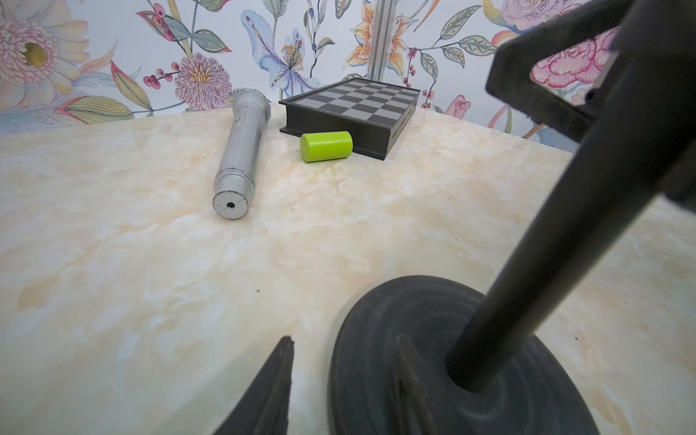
Q: If the black pole @ <612, 189> and the green cylinder @ <330, 145> were swept leftward together in the camera's view, which of the black pole @ <612, 189> or the green cylinder @ <330, 145> would be at the back, liable to be bumped from behind? Format: JSON
A: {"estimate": "the black pole"}
Q: If someone said the camera shows the black pole @ <612, 189> on the gripper's left, would you disagree or agree? Format: JSON
A: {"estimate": "disagree"}
Q: Does the black pole @ <612, 189> miss out on being the less distant of it and the green cylinder @ <330, 145> from the lens? Format: JSON
A: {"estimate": "no"}
